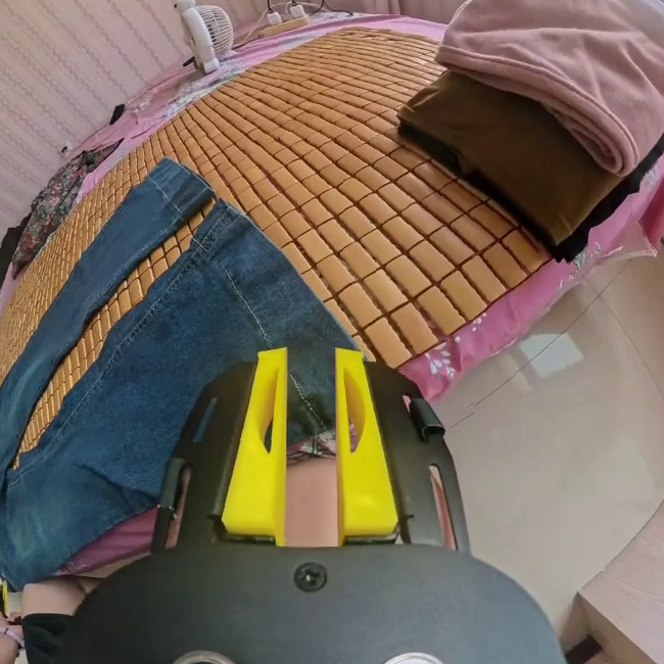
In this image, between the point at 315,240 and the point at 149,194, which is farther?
the point at 149,194

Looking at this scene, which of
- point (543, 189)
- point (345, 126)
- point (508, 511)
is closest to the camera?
point (543, 189)

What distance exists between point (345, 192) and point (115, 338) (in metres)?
0.31

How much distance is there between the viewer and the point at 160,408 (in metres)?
0.24

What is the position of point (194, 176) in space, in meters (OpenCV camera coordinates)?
(-0.194, -0.229, 0.352)

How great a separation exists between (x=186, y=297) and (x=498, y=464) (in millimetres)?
739

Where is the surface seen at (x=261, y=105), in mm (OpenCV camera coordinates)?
(-119, -409, 415)

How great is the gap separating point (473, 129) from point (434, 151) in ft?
0.17

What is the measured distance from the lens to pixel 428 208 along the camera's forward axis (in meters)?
0.24

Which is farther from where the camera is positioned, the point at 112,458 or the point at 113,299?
the point at 113,299

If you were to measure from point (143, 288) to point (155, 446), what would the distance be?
0.20 meters

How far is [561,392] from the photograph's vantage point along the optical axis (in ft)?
1.98

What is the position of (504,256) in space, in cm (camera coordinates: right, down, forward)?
(14.3, -6.4, 21.1)

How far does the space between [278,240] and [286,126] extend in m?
0.23

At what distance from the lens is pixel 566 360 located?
628 millimetres

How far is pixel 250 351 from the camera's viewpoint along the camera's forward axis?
233 mm

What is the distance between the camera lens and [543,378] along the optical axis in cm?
63.0

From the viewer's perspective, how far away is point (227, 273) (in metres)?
0.26

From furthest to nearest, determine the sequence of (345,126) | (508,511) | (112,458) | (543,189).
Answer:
(508,511)
(345,126)
(112,458)
(543,189)

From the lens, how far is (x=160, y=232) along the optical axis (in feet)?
1.10

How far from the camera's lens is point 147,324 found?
27.4cm

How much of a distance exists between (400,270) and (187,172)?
364 mm

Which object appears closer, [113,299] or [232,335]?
[232,335]
